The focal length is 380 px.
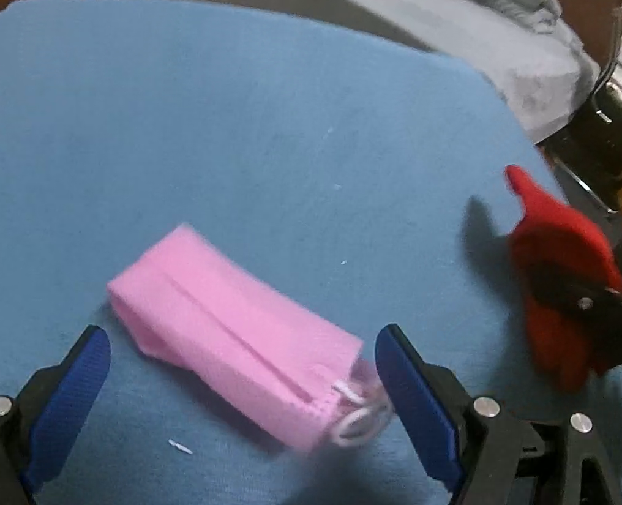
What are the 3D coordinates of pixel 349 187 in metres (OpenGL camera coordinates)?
(0.020, 0.033, -0.188)

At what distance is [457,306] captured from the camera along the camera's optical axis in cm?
15.9

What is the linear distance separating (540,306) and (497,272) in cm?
3.1

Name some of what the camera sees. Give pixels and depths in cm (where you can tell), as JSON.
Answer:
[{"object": "red cloth", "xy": [566, 235]}, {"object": "folded pink cloth", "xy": [235, 328], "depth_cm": 10.8}, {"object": "blue table cover", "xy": [119, 126], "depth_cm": 17.6}]

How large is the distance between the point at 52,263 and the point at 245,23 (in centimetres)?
27.9

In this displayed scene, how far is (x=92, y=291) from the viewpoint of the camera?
12.0 centimetres

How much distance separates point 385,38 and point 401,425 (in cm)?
79.0

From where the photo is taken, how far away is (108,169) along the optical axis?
6.16 inches

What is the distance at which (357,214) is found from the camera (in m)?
0.178

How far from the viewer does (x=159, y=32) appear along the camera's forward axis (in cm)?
25.5

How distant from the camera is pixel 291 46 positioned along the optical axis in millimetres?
279

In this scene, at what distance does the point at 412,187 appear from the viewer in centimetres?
20.1

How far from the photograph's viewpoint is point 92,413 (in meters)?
0.095

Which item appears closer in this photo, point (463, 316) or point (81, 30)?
point (463, 316)

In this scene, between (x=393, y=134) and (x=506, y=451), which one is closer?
(x=506, y=451)

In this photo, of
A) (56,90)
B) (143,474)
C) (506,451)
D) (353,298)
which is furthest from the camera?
(56,90)

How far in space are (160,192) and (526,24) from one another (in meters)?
1.771

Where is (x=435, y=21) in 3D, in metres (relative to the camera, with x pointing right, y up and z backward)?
(0.302, 0.500, -0.694)
